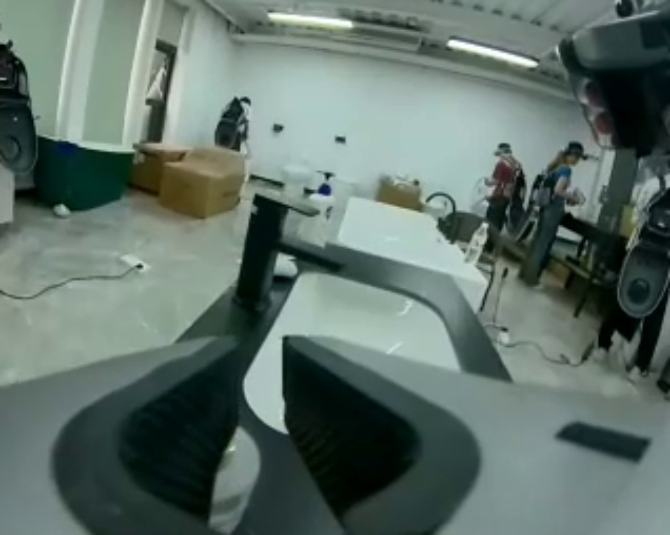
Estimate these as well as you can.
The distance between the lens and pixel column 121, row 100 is two hundred seventy centimetres.
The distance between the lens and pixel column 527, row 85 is four hundred centimetres.
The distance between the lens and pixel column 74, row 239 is one hundred seventy-two centimetres.
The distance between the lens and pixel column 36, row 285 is one hundred twenty-two centimetres.
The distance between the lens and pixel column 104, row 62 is two hundred twenty-four centimetres.
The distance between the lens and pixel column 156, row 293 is one hundred sixty centimetres.
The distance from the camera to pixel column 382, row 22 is three hundred fifty-two centimetres.
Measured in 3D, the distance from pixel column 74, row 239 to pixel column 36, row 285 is sixty-three centimetres.
